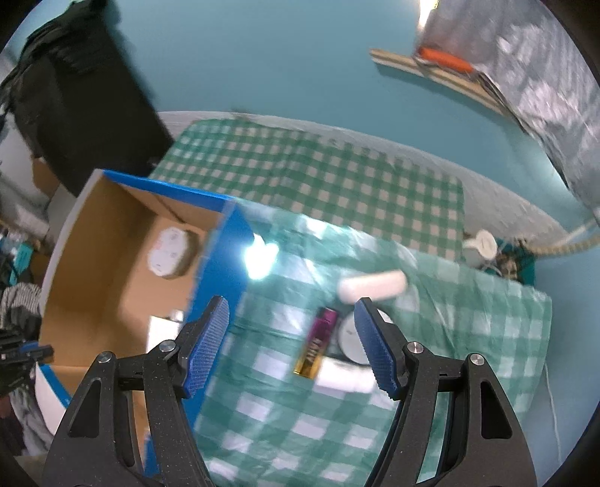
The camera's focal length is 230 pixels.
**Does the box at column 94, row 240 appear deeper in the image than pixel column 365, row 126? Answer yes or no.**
no

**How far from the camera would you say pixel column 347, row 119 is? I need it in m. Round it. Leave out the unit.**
0.66

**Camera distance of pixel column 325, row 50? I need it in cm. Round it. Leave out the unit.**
46

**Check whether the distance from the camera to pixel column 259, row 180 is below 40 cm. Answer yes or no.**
no

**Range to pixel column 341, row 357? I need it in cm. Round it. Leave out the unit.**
21

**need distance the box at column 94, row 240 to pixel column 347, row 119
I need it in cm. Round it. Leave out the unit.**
75

